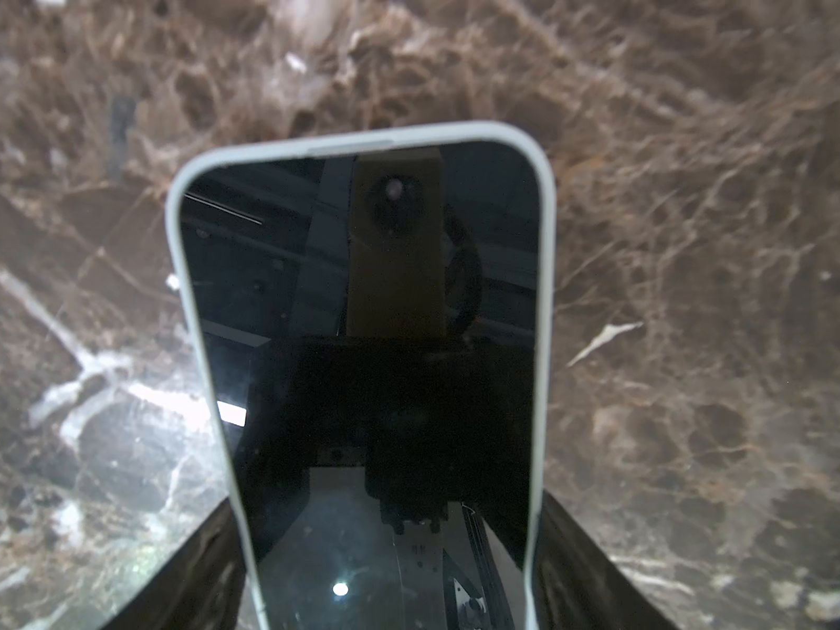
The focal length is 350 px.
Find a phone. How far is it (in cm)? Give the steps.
Location: (348, 449)
Edges: (205, 375), (547, 375)
Size in pixels = 547 - 205 = 342 px
Actual size ≈ 7.6 cm
Distance = focal length × actual size / size in pixels = 350 × 7.6 / 342 = 7.8 cm
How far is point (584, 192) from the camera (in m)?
0.076
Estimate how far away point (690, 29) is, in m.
0.068
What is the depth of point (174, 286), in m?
0.083
